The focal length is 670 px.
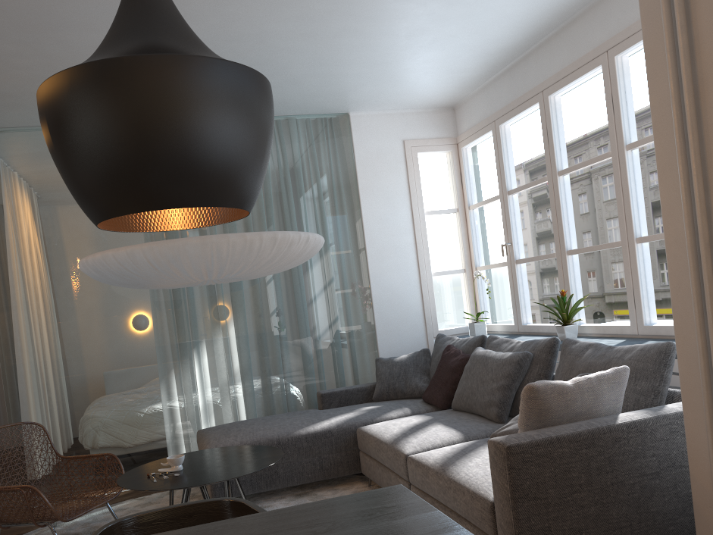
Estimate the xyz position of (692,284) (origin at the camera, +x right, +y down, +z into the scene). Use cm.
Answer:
(108, 6, 215)

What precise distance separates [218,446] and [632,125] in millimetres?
33664

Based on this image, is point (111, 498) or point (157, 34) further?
point (111, 498)

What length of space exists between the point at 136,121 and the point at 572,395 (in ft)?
6.69

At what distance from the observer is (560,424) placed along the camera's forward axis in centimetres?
258

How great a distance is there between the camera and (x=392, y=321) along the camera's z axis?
18.6ft

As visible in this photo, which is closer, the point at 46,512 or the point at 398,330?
the point at 46,512

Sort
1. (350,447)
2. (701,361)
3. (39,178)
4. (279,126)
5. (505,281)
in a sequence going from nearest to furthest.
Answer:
(701,361)
(350,447)
(39,178)
(279,126)
(505,281)

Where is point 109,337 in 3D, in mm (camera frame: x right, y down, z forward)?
(-1870, 531, 5044)

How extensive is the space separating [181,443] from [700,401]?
13.0 ft

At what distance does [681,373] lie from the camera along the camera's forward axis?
2275 mm

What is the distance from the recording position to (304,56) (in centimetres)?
433

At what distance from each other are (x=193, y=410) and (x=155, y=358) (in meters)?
0.50

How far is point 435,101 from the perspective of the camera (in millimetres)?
5691

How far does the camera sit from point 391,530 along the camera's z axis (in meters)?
1.53

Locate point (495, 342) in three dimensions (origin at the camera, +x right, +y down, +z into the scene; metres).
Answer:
(0.91, 0.49, 4.36)

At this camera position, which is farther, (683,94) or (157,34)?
(683,94)

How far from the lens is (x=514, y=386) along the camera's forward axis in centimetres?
378

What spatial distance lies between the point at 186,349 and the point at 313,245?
181 cm

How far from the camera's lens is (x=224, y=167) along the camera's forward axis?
44.4 inches

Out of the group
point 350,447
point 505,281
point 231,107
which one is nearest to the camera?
point 231,107

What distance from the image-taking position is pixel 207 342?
5.24 m

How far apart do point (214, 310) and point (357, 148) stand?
179cm
